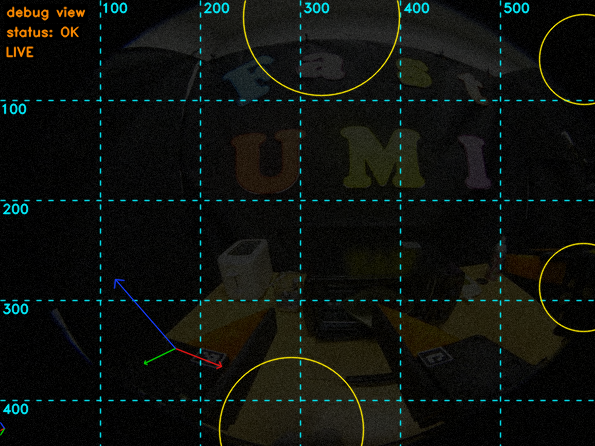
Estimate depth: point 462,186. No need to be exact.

24 in

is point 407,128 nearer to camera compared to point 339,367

no

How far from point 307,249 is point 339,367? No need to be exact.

20 in

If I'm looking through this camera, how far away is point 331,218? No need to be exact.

28 in

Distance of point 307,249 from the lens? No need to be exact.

29 in

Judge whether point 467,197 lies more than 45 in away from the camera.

no

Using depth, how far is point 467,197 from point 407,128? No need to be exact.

16 in

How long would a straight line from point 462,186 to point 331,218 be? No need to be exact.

23 in

